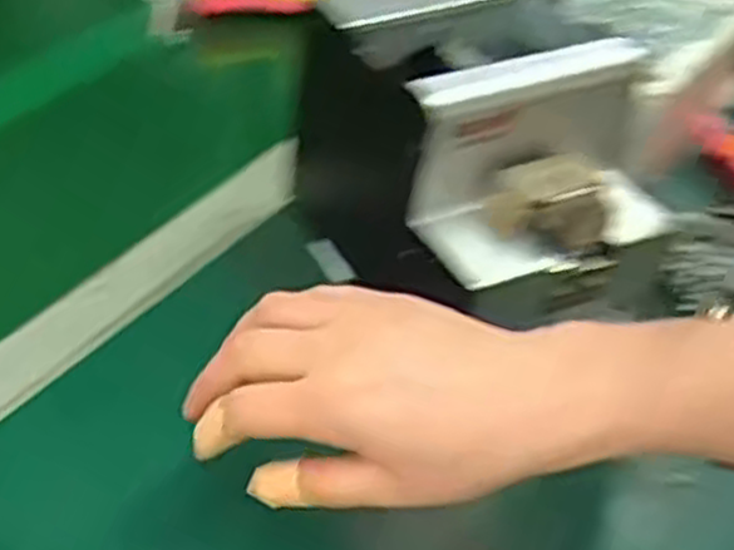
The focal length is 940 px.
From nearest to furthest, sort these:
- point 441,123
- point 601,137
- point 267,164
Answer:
1. point 441,123
2. point 601,137
3. point 267,164

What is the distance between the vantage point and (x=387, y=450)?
0.35 meters

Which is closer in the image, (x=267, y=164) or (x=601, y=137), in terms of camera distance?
(x=601, y=137)

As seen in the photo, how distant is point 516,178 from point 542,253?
39 millimetres

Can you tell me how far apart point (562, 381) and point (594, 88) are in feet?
0.66

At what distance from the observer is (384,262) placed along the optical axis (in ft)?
1.98

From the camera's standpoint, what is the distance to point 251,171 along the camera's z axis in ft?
2.00

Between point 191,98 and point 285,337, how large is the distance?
1.623ft

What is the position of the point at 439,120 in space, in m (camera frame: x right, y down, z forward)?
(0.031, -0.072, 0.453)

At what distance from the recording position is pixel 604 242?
1.609ft

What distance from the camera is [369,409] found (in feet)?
1.14

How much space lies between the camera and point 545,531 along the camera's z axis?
47.9 centimetres

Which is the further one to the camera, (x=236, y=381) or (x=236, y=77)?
(x=236, y=77)

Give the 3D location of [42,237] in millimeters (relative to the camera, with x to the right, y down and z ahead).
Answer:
(-248, -29, 687)

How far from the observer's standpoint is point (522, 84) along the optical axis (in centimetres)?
47.1

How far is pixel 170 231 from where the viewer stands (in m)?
0.57

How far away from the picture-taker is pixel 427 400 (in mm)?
347

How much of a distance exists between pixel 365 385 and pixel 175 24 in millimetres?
520

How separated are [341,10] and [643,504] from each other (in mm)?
287

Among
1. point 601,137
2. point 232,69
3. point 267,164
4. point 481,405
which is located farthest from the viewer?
point 232,69

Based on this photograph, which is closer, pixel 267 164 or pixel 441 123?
pixel 441 123

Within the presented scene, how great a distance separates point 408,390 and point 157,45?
53.5cm

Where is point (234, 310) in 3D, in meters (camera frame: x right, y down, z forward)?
(-0.077, 0.020, 0.537)
